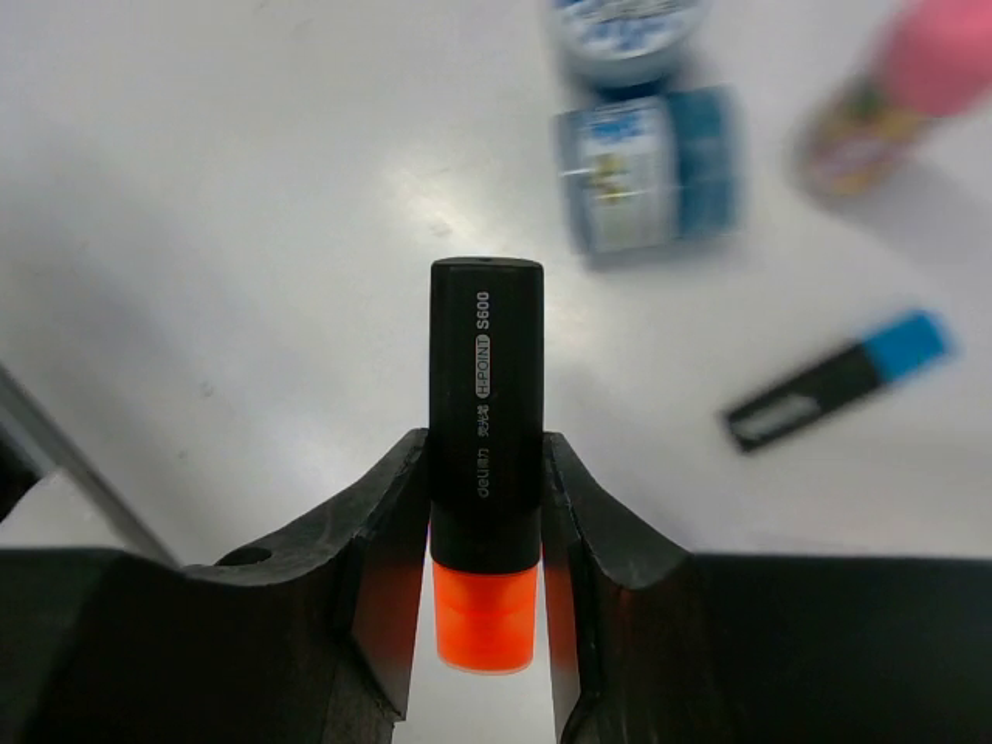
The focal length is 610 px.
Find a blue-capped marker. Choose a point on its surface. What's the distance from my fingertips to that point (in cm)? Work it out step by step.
Where the fingertips would meet: pixel (485, 446), depth ≈ 14.9 cm
Blue-capped marker: pixel (901, 349), depth ≈ 27.7 cm
Forward = object depth - fingertip depth = 27.7 - 14.9 = 12.8 cm
Right of the fingertips ≈ 18.6 cm
Down from the fingertips ≈ -2.7 cm
Straight-line distance = √(forward² + right² + down²) = √(12.8² + 18.6² + (-2.7)²) = 22.7 cm
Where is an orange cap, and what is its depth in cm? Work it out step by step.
Location: (484, 613)
Opposite edges: (436, 617), (533, 620)
Span in the image = √((533 - 436)² + (620 - 617)²) = 97 px
Physical span ≈ 2.4 cm
Distance from the camera = focal length · physical span / span in the image = 610 · 2.4 / 97 = 15.1 cm
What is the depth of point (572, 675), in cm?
6.6
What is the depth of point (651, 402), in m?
0.305
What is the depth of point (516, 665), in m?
0.148
